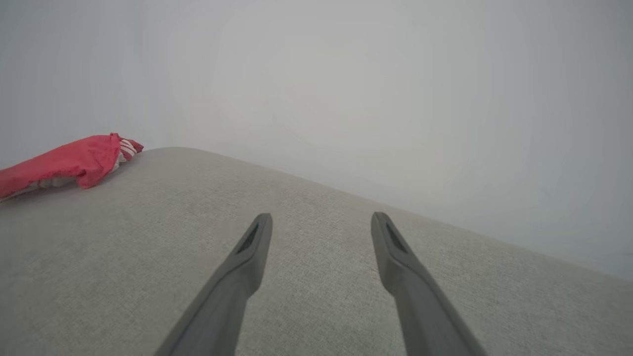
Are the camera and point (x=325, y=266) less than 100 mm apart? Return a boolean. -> False
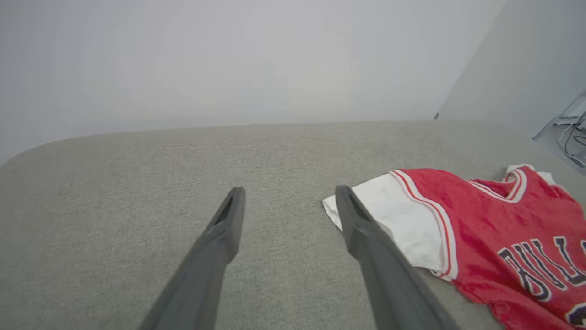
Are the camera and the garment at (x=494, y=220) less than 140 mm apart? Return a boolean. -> False
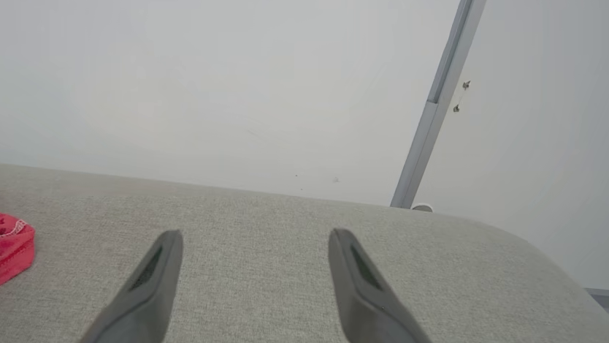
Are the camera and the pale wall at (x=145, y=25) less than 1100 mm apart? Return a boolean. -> True
